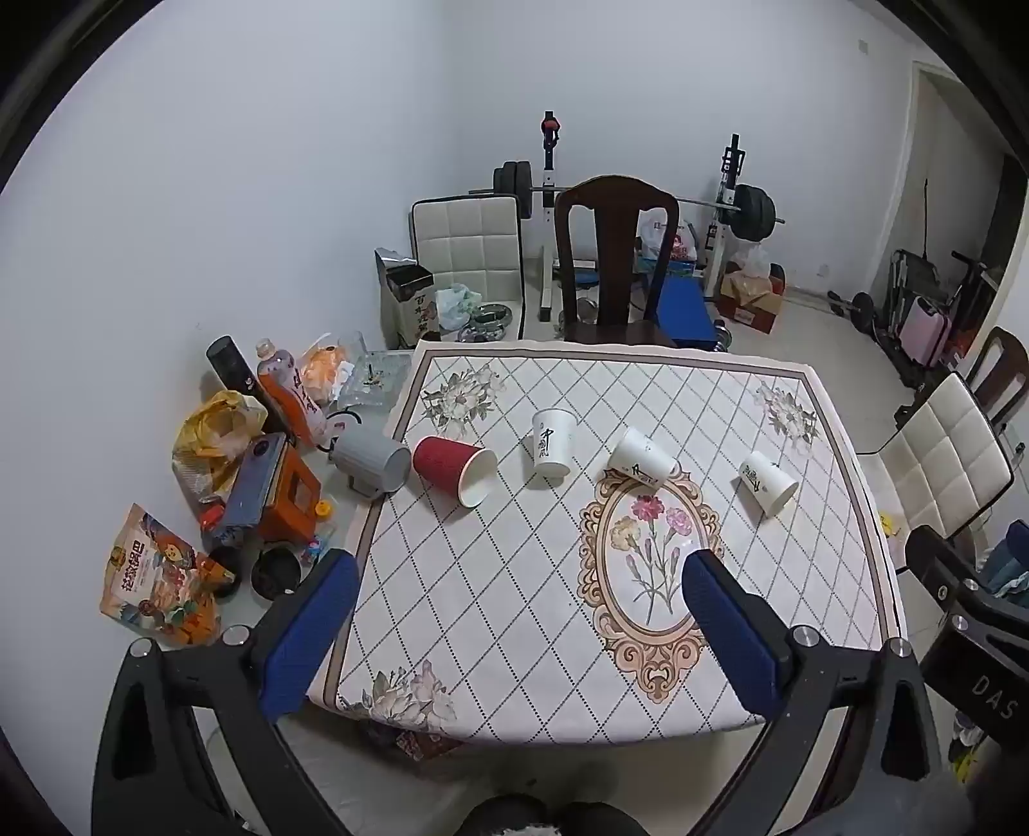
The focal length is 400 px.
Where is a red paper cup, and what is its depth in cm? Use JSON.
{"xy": [458, 468], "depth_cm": 51.9}
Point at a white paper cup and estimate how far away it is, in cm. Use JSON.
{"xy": [773, 486], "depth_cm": 49.0}
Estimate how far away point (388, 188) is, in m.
1.056
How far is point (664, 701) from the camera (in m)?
0.377
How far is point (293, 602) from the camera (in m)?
0.080
